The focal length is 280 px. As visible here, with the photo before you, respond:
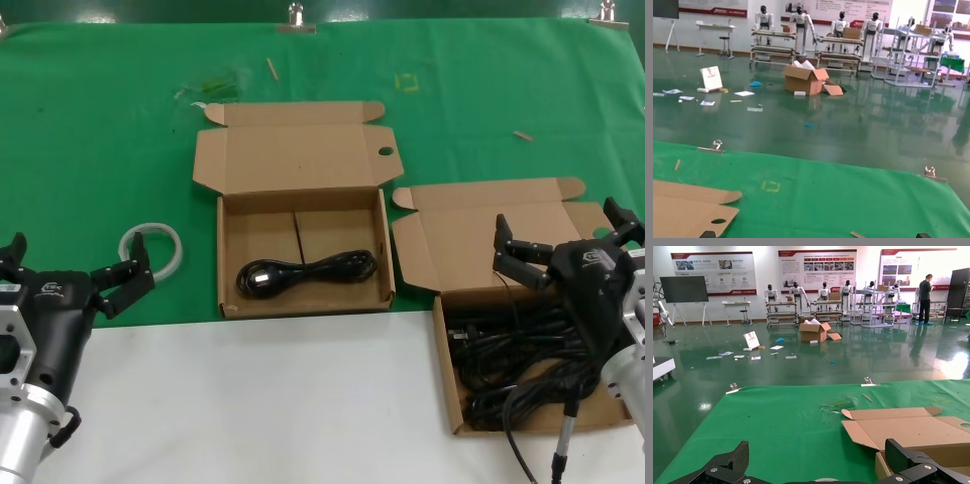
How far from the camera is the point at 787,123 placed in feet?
10.576

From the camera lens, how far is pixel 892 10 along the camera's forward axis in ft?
18.571

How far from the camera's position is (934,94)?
5.209m

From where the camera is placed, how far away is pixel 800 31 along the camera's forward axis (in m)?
5.873

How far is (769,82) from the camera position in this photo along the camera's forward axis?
4852 millimetres

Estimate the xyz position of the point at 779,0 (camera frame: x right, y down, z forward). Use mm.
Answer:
(-670, -2453, 5766)

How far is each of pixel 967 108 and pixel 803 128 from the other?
2967 mm

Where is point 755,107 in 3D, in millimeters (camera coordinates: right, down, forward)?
(-727, -154, 3617)

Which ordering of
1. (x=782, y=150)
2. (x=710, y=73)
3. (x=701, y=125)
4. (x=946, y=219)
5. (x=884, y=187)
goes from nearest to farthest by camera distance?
1. (x=946, y=219)
2. (x=884, y=187)
3. (x=782, y=150)
4. (x=701, y=125)
5. (x=710, y=73)

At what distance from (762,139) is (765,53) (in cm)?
368.2

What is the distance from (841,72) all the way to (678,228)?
19.446ft

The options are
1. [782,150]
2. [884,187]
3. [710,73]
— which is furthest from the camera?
[710,73]

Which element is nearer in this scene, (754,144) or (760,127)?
(754,144)

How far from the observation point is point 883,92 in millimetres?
4946

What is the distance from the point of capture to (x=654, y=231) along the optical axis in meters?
0.395

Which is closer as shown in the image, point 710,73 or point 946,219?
point 946,219

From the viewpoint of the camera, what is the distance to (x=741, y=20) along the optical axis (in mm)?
5922

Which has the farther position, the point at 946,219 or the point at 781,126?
the point at 781,126

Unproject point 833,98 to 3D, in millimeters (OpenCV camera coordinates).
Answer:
(337, -315, 4356)

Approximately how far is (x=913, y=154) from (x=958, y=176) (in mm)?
453

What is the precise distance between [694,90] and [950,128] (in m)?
3.468

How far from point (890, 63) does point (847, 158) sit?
3.919 meters

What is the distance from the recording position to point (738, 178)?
641 millimetres
